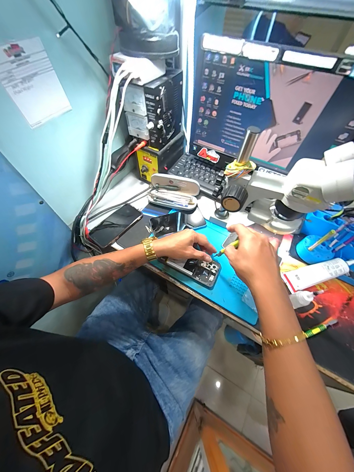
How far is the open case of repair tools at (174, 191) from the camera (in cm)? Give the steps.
Edge pixels: (150, 183), (199, 193)
True size ≈ 15.9 cm
Apparent size = √((199 − 150)² + (193 − 183)²) = 50 px
Focal length ≈ 170 px
Distance from the camera = focal length × true size ÷ apparent size = 170 × 15.9 ÷ 50 = 54.1 cm
